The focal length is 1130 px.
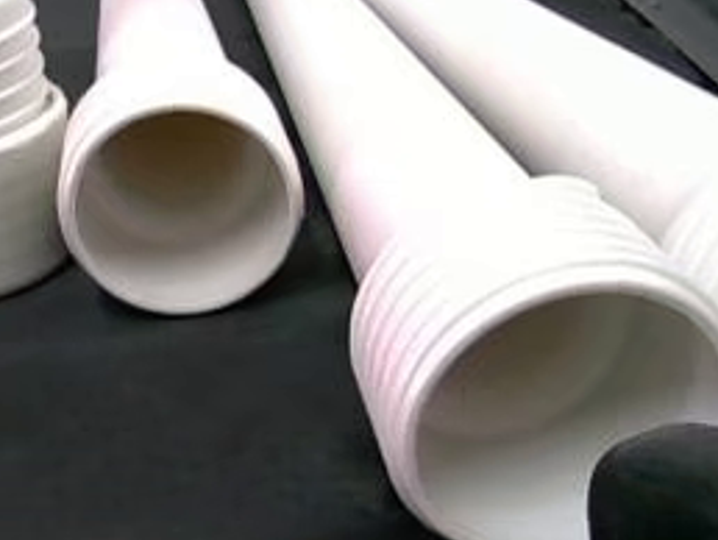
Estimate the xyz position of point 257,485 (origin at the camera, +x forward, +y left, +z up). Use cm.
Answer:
(18.8, 1.7, -3.6)

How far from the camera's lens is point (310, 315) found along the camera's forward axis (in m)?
0.240

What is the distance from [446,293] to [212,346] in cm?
8.3

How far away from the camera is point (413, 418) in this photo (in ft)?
0.517

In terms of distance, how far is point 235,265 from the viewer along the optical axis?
0.803ft

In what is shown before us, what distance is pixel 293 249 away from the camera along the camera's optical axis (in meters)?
0.266

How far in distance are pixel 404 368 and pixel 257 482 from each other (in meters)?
0.042

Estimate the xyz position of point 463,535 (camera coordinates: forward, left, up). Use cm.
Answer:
(16.6, -1.5, -3.9)

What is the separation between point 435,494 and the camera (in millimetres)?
170

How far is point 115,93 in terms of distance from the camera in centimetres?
24.1

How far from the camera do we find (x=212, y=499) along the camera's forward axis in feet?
0.604

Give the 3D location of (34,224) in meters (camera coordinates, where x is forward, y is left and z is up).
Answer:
(0.248, 0.073, 0.011)

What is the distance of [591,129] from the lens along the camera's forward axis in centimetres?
25.4

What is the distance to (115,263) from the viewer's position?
0.241m
